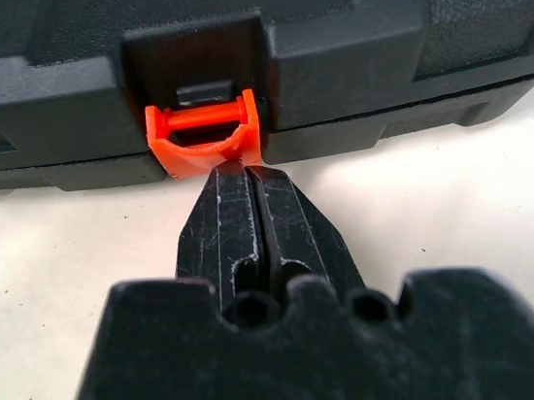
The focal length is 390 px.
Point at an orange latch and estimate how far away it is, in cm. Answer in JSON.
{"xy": [183, 161], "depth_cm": 10.4}
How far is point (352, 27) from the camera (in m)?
0.078
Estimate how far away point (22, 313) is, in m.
0.123
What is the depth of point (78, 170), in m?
0.113
